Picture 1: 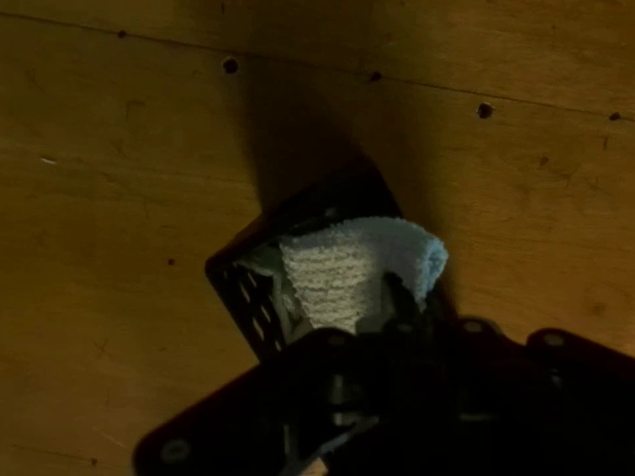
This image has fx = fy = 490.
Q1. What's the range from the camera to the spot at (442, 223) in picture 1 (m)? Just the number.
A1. 0.310

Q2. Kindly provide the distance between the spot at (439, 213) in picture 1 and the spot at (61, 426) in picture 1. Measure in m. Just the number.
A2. 0.314

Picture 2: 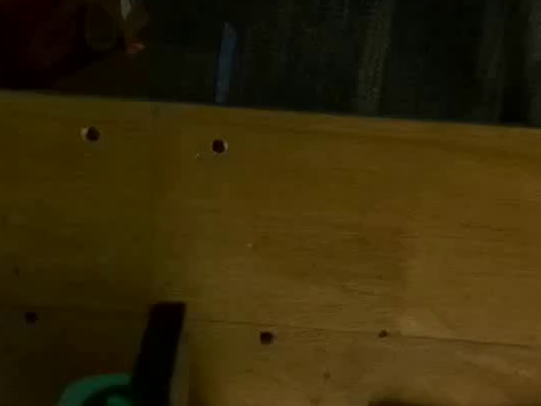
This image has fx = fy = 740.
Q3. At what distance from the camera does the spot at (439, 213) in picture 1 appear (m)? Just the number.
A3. 0.309

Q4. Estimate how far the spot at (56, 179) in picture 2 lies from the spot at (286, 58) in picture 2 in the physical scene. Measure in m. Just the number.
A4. 0.950

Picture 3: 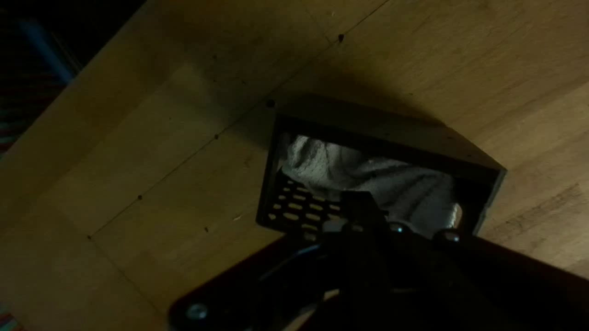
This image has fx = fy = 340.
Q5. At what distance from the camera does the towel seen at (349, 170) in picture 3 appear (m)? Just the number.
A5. 0.290

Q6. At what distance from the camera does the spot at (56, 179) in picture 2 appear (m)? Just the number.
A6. 0.473

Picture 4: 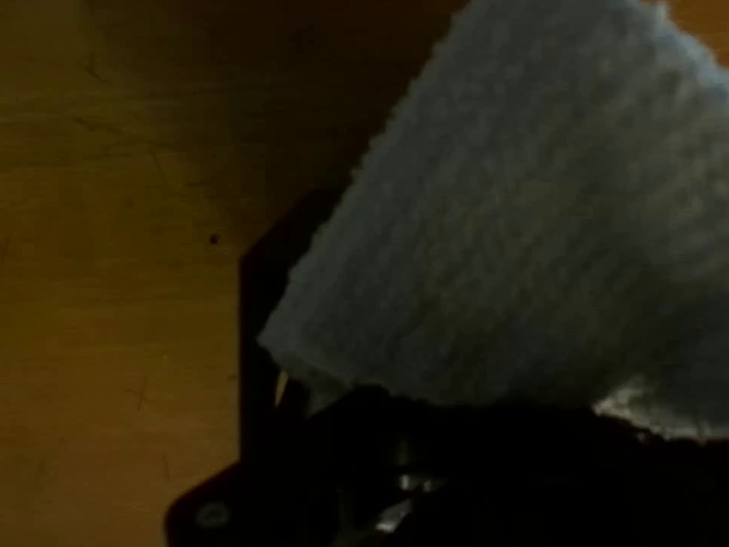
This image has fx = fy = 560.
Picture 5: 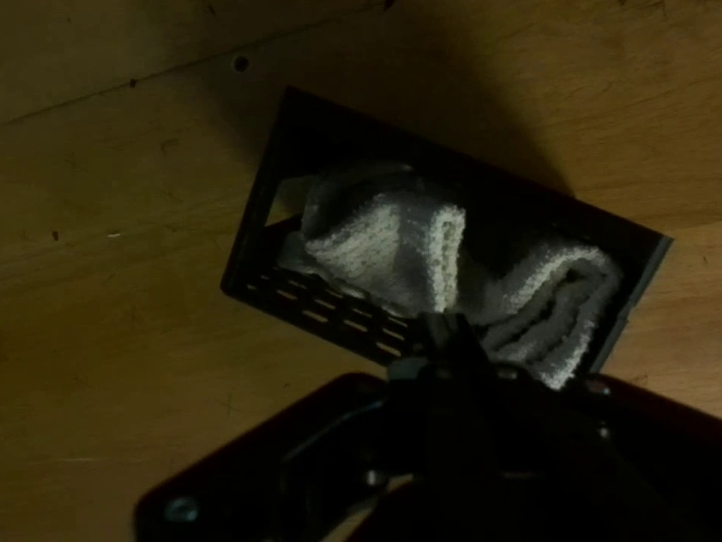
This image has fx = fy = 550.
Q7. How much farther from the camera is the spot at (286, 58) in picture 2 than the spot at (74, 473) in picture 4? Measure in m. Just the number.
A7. 1.101

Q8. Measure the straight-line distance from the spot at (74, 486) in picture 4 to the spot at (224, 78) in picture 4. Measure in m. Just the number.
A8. 0.208

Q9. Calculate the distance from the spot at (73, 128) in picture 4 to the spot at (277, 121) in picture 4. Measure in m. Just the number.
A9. 0.084

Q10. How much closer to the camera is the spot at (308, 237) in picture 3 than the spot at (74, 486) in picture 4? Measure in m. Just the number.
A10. 0.157

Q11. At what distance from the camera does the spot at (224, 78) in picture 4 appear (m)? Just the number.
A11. 0.223

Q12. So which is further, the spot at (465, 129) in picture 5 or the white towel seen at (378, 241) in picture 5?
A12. spot at (465, 129) in picture 5

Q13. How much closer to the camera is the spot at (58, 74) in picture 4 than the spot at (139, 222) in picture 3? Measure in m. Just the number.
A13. 0.184

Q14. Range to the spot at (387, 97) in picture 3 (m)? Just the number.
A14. 0.310

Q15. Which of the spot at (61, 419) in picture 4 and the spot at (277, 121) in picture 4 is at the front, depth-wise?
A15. spot at (277, 121) in picture 4

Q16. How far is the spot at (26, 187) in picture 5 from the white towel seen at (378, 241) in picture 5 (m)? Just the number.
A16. 0.269

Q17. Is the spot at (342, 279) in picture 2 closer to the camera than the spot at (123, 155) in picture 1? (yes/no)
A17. no

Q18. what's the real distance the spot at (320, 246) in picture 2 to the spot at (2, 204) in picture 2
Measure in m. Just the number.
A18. 0.208

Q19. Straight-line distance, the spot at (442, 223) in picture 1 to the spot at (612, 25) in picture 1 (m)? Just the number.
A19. 0.148

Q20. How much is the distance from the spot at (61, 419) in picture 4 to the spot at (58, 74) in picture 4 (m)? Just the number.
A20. 0.155

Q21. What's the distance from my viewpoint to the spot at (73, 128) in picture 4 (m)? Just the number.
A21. 0.230

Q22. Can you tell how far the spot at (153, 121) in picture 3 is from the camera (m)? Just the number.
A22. 0.362

